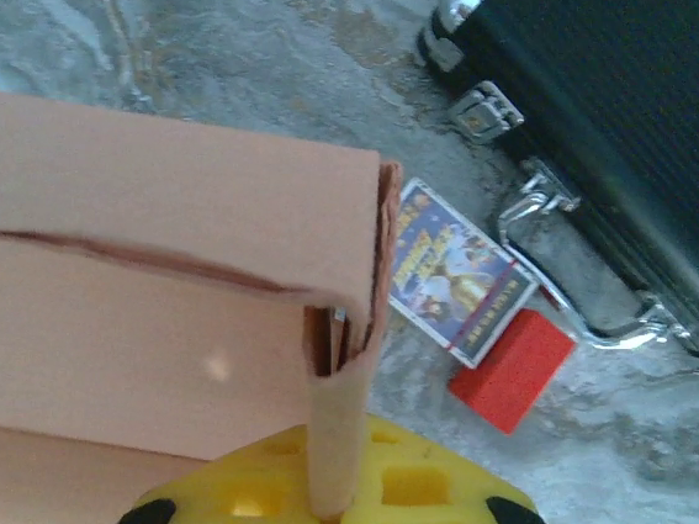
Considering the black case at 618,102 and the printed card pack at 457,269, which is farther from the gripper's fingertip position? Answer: the black case
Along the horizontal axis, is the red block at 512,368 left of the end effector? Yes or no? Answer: no
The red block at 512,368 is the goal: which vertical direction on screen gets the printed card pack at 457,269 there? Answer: down
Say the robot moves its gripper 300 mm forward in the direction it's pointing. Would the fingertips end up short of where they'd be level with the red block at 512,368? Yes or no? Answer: no
